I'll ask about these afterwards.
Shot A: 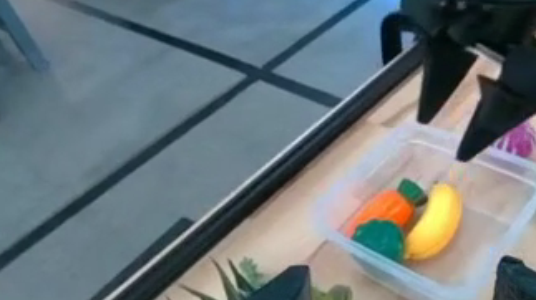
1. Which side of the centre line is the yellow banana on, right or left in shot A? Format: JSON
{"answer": "right"}
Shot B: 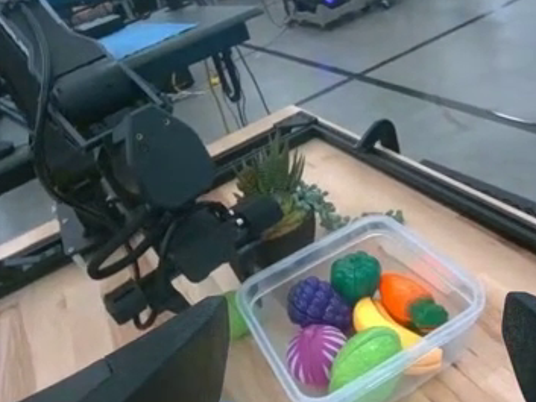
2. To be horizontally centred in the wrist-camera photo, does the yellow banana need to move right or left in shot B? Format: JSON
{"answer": "left"}
